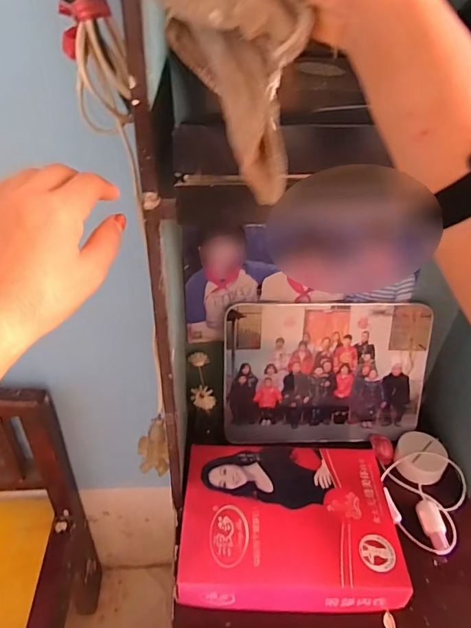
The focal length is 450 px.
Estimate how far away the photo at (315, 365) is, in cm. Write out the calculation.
Endpoints: (224, 373), (425, 373)
True size: about 39.4 cm
Apparent size = 425 - 224 = 201 px
Depth = focal length * true size / apparent size = 450 * 39.4 / 201 = 88.2 cm
